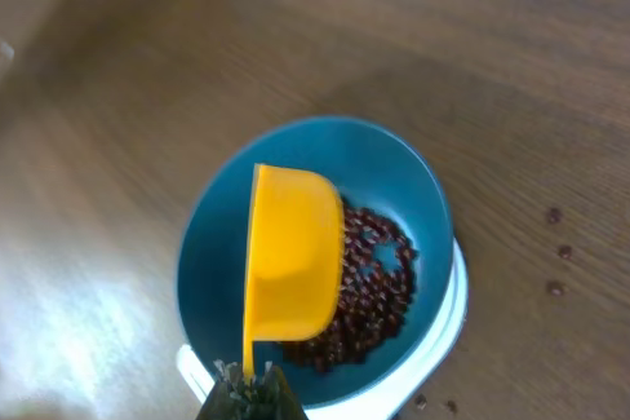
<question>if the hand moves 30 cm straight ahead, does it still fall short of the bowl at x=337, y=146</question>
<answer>nope</answer>
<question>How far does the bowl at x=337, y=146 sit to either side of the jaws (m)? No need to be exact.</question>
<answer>0.05 m right</answer>
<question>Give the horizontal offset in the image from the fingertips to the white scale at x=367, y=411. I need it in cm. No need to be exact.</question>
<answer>7 cm right</answer>
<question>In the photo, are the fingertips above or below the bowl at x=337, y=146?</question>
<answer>below</answer>
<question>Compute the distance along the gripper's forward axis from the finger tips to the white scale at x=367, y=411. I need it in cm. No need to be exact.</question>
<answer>12 cm</answer>
